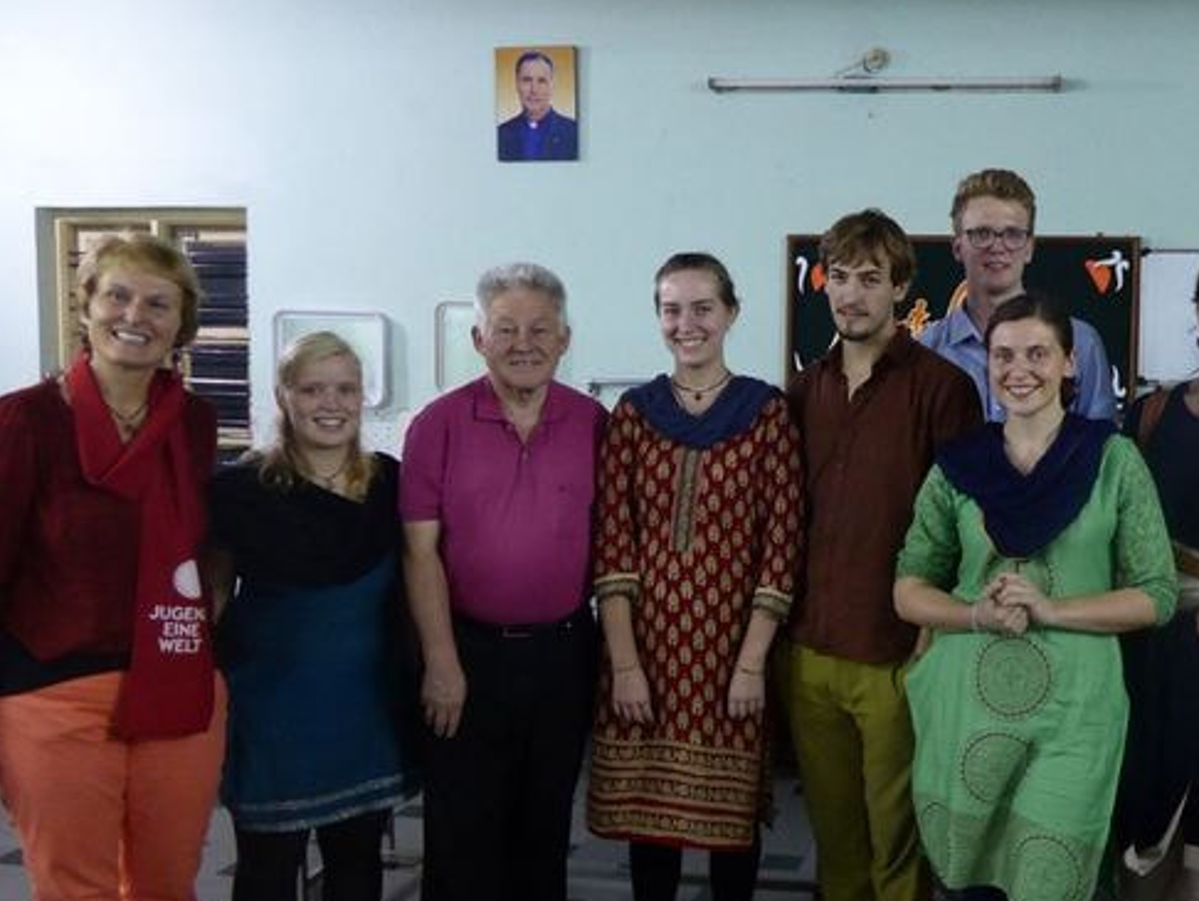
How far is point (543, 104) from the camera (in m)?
4.99
